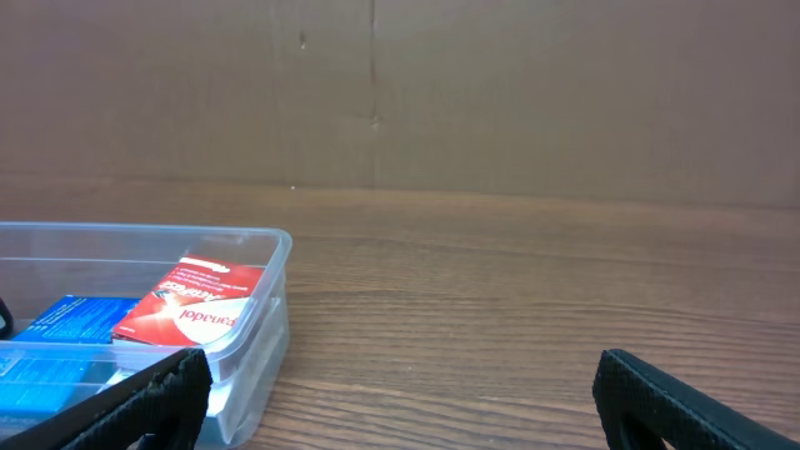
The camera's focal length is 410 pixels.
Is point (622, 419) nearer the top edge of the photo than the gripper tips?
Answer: no
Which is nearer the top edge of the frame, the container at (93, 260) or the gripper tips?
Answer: the container at (93, 260)
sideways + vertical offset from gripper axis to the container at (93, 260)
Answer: left: 26.2 centimeters and down: 10.2 centimeters
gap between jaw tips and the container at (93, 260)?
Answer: 36.2 centimeters
